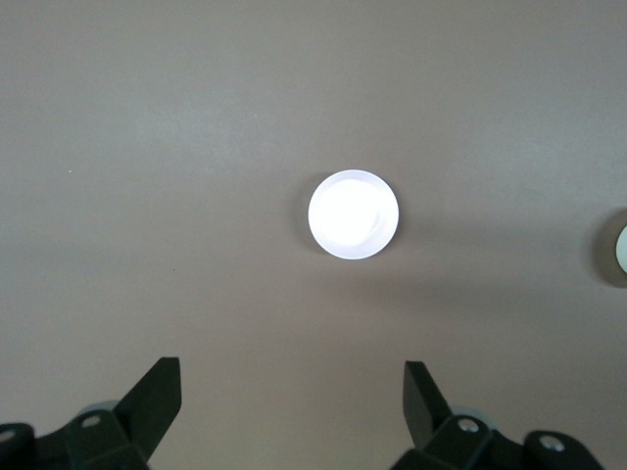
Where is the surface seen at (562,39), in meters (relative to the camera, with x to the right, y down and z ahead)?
(0.327, -0.265, 0.500)

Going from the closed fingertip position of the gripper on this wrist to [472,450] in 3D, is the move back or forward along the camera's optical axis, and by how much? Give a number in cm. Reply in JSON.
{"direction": "back", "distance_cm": 7.0}

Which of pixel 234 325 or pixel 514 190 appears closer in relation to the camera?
pixel 514 190

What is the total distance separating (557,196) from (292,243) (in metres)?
0.38

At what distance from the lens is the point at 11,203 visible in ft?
1.86

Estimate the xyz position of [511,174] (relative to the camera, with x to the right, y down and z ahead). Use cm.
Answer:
(27.5, -9.1, 53.1)

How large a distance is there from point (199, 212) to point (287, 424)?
0.36m

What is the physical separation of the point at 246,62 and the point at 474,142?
335 mm

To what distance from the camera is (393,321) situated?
0.57 m

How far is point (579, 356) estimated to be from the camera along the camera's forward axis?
1.864 ft

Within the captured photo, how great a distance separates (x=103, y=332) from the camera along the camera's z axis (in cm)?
59.6

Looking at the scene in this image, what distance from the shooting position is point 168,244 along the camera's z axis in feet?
1.86

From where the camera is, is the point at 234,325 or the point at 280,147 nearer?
the point at 280,147

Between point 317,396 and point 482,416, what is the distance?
0.26 metres

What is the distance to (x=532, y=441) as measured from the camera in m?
0.10

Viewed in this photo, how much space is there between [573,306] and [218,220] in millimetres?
539

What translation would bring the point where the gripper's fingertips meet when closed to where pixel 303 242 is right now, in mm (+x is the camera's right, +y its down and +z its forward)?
(-9, -58, 396)

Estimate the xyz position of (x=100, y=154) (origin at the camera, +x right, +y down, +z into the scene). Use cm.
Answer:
(-31.5, -12.4, 55.0)

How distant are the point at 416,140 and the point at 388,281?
207 millimetres

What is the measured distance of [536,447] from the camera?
9.4 centimetres

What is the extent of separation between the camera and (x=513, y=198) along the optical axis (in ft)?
1.76

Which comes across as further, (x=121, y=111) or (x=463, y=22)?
(x=121, y=111)

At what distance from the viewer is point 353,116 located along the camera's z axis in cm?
52.8

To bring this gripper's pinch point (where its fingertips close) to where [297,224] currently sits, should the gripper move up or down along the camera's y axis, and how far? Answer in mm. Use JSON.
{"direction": "up", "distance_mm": 83}

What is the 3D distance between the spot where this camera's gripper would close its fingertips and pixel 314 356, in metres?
0.44
